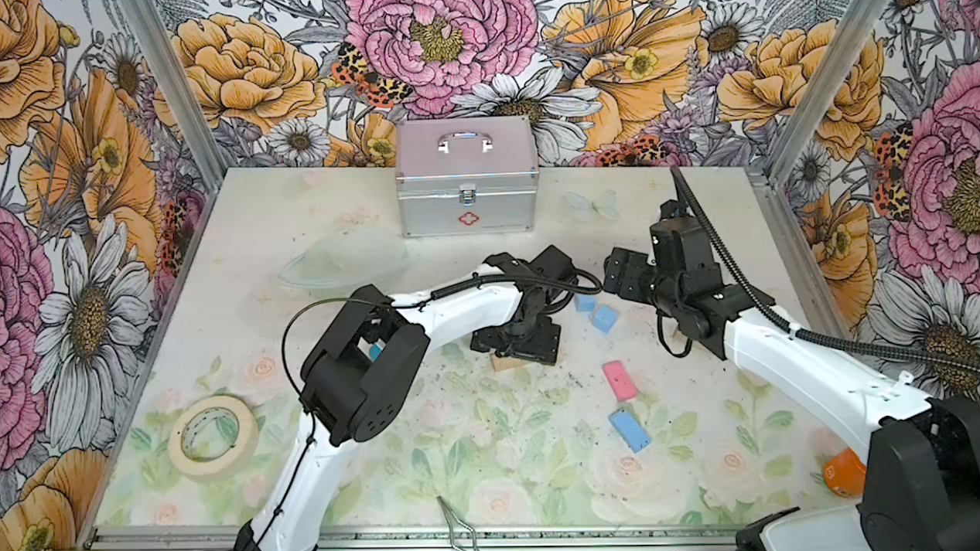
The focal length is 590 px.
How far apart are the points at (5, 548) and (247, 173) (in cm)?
73.7
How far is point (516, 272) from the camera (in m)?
0.728
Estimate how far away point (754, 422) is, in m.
0.900
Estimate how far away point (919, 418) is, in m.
0.462
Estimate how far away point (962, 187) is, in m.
0.818
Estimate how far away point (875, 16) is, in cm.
97.4
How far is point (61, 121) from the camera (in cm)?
79.8
